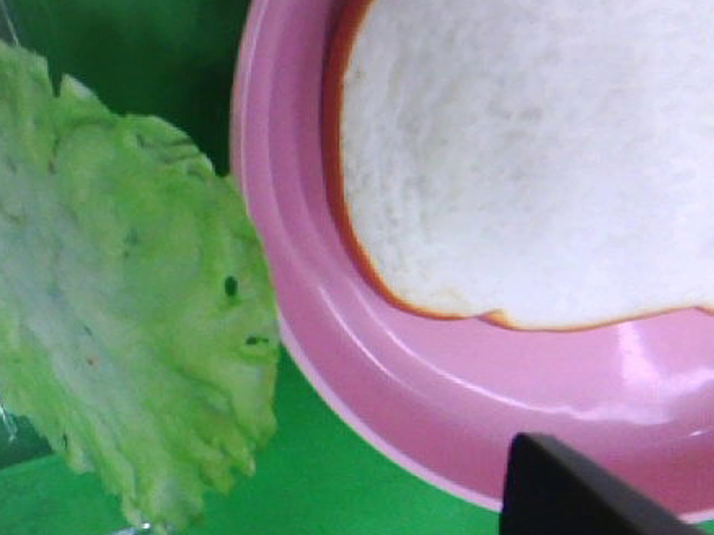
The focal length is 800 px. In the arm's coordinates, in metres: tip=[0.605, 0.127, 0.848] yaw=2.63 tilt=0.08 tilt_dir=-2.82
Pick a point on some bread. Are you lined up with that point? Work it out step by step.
Bread: pixel (545, 98)
Where the gripper would land: (226, 389)
Error right in the image ≈ 0.076 m
Error up in the image ≈ 0.053 m
Image right, in the arm's axes = (cos(yaw), sin(yaw)) = (cos(2.63), sin(2.63)) = (-0.872, 0.490)
Image up, in the arm's axes = (-sin(yaw), cos(yaw)) = (-0.490, -0.872)
Move = error right × image right + error up × image up = 0.076 × (-0.872, 0.490) + 0.053 × (-0.490, -0.872) = (-0.092, -0.009) m
New position = tip + move = (0.605, 0.127) + (-0.092, -0.009) = (0.513, 0.118) m
Length of the move = √((-0.092)² + (-0.009)²) = 0.092 m
Lined up (within 0.02 m)? 0.092 ≥ 0.02, so no
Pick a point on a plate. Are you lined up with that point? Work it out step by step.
Plate: pixel (657, 397)
Where the gripper would land: (226, 389)
Error right in the image ≈ 0.126 m
Error up in the image ≈ -0.031 m
Image right, in the arm's axes = (cos(yaw), sin(yaw)) = (cos(2.63), sin(2.63)) = (-0.872, 0.490)
Image up, in the arm's axes = (-sin(yaw), cos(yaw)) = (-0.490, -0.872)
Move = error right × image right + error up × image up = 0.126 × (-0.872, 0.490) + (-0.031) × (-0.490, -0.872) = (-0.095, 0.089) m
New position = tip + move = (0.605, 0.127) + (-0.095, 0.089) = (0.510, 0.216) m
Length of the move = √((-0.095)² + 0.089²) = 0.130 m
Lined up (within 0.02 m)? 0.130 ≥ 0.02, so no
